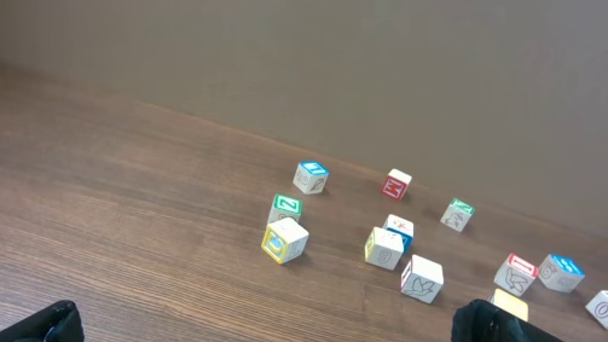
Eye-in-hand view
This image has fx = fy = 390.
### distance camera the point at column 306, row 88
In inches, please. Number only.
23.4

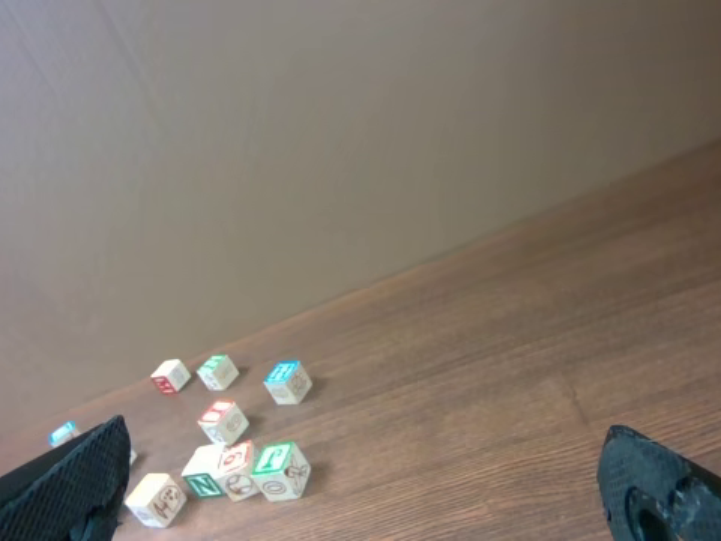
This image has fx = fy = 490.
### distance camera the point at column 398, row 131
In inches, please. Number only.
22.5

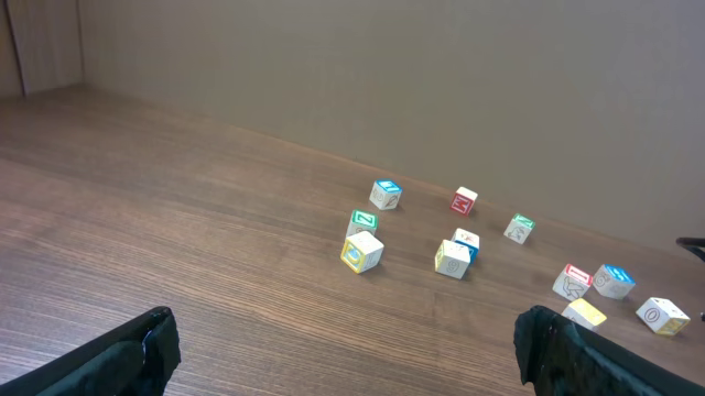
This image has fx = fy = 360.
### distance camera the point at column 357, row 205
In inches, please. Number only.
19.7

